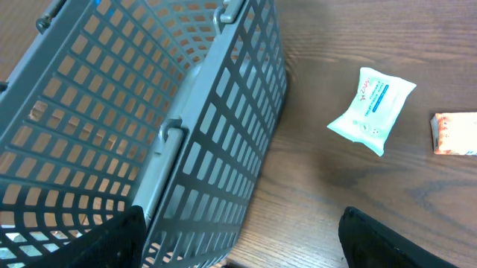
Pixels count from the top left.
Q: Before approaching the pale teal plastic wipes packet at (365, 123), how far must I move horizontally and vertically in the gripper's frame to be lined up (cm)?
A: To line the gripper up with the pale teal plastic wipes packet at (365, 123) in its own frame, it should move 19 centimetres right and 7 centimetres down.
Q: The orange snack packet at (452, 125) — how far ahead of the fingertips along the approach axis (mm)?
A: 219 millimetres in the pointing direction.
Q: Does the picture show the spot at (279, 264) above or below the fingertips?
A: The spot at (279, 264) appears below the fingertips in the picture.
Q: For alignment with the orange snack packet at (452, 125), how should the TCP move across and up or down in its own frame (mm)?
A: Aligning the claw with the orange snack packet at (452, 125) in the gripper's frame takes 281 millimetres right and 57 millimetres down.
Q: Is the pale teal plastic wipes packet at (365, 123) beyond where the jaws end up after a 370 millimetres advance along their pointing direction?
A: no
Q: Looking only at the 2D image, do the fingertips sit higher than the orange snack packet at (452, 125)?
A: No.
